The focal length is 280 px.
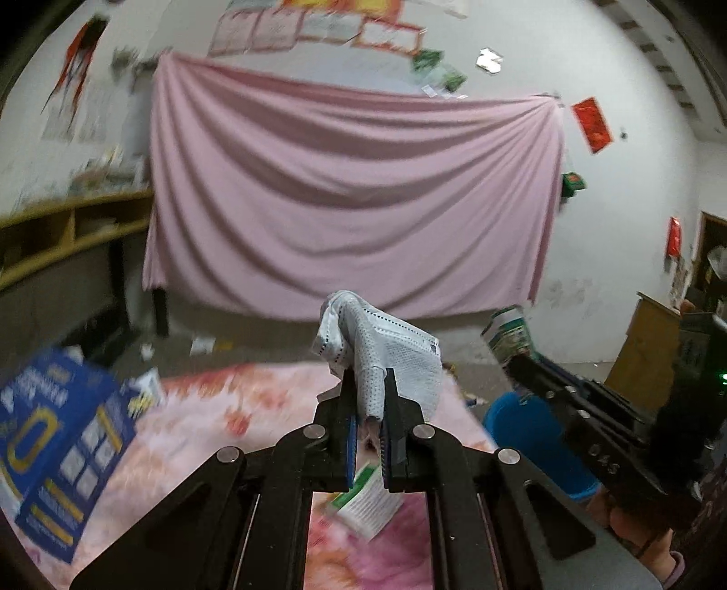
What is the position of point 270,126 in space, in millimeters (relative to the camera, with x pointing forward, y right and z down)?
(841, -351, -669)

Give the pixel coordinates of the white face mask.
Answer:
(386, 358)

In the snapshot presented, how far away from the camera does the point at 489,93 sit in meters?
0.90

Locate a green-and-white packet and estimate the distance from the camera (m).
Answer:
(368,504), 0.188 m

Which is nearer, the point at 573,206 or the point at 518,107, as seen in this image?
the point at 518,107

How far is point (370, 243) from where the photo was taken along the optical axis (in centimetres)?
106.6

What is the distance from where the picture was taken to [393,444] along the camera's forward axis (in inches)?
2.91

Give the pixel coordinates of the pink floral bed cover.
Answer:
(204, 430)

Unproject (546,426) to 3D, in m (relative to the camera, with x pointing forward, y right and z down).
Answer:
(0.444, 0.372, 0.246)

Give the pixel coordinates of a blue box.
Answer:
(59, 454)

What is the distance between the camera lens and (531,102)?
0.89m

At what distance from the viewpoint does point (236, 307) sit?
1.03 meters

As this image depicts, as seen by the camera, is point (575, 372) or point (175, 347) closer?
point (175, 347)

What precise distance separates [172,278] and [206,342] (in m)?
0.36

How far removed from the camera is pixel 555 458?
1.330ft

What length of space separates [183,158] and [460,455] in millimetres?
1175

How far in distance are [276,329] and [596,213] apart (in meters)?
1.89

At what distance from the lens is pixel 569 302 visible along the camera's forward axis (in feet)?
4.48

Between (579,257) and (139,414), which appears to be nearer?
(139,414)

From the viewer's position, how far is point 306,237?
1.02 meters

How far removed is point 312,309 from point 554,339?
146.1 cm
